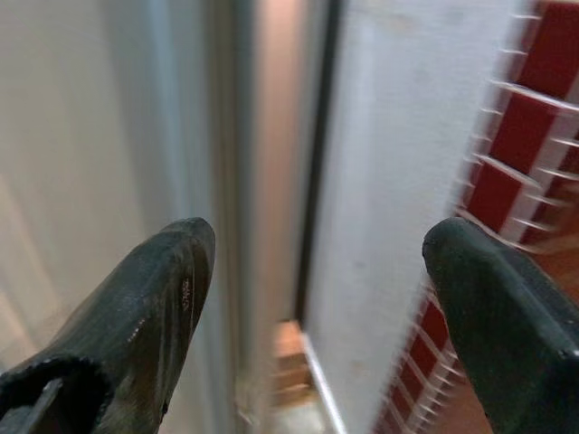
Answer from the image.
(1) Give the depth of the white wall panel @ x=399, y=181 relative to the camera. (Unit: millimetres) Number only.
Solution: 455
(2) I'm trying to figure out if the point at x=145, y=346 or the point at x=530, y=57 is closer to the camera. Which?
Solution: point at x=145, y=346
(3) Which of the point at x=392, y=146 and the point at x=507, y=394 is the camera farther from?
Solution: point at x=392, y=146
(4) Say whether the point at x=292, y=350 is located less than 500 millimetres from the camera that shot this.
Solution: no
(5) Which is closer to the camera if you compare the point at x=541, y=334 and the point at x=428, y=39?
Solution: point at x=541, y=334
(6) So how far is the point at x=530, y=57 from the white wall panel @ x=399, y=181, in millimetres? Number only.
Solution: 226
